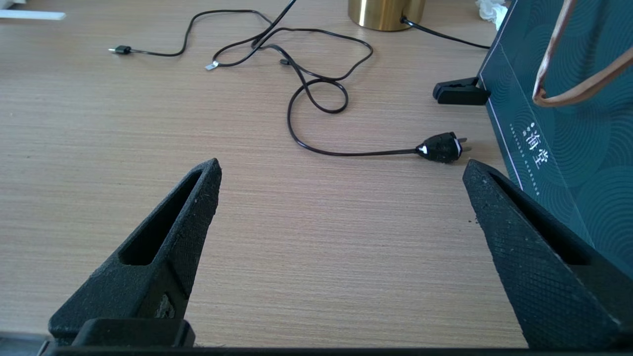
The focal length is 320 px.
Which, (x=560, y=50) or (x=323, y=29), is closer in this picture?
(x=560, y=50)

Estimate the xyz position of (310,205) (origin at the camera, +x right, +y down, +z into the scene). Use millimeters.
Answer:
(-7, 25, 315)

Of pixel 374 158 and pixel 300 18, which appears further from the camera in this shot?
pixel 300 18

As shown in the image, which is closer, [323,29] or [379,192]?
[379,192]

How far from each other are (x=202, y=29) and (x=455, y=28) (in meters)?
0.397

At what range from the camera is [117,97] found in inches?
16.10

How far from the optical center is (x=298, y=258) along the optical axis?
28.3 cm

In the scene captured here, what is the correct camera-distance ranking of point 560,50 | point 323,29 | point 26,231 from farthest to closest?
point 323,29 > point 26,231 > point 560,50

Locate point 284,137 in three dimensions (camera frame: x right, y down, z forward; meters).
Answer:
(-0.039, -0.049, 0.366)

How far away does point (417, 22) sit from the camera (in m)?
0.493

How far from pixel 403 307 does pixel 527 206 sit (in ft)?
0.628

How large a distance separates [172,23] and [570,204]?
57.5 cm

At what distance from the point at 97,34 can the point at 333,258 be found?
511mm

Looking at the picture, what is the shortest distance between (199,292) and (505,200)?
24.7 centimetres

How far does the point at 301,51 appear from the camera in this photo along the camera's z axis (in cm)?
46.3

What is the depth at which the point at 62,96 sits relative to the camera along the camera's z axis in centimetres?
41.1

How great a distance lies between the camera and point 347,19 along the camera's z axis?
0.512 meters

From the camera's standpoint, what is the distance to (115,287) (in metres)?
0.068

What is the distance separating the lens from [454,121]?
382 millimetres

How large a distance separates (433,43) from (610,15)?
269mm

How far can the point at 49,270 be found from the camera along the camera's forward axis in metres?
0.278

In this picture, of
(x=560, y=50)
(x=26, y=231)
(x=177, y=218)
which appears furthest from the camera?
(x=26, y=231)

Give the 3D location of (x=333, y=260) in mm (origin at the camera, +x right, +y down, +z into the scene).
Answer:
(13, 71, 282)
